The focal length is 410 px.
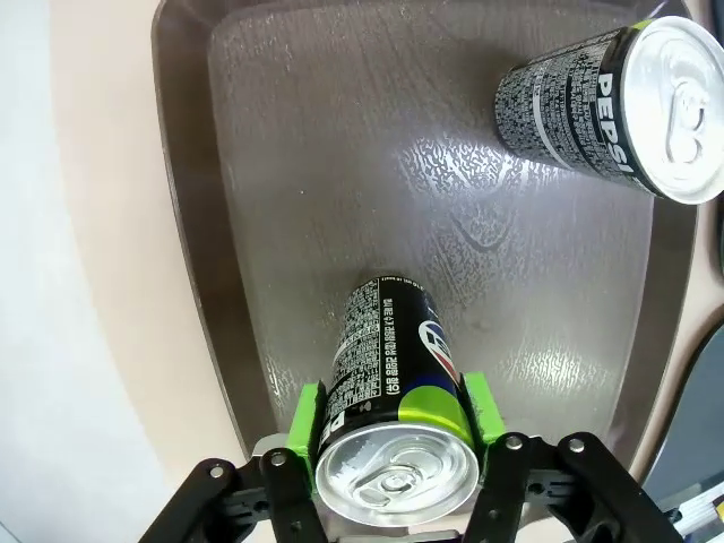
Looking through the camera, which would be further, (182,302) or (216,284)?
(182,302)

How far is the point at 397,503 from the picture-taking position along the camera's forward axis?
122 millimetres

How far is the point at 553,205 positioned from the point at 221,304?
187 millimetres

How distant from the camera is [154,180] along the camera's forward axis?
0.199m

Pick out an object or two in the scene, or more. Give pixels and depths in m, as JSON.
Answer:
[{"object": "brown tray", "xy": [339, 170], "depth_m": 0.197}, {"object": "upright soda can", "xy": [390, 352], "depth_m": 0.145}]

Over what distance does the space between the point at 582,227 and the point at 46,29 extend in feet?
1.120

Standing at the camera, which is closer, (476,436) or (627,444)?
(476,436)

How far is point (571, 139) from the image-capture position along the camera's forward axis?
0.113m

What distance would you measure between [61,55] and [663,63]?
28.0cm

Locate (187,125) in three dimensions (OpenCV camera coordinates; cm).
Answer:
(-8.3, -7.2, 17.4)

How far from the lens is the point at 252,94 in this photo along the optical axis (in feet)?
0.599

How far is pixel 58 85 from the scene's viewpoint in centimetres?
17.5

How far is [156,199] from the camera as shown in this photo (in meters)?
0.203

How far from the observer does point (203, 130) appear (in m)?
0.182

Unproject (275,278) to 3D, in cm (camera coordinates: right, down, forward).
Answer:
(-4.7, 0.1, 21.8)

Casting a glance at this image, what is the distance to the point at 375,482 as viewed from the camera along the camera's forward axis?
4.62 inches

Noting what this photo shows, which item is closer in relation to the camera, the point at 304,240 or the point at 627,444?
the point at 304,240

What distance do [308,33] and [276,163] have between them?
6.7 centimetres
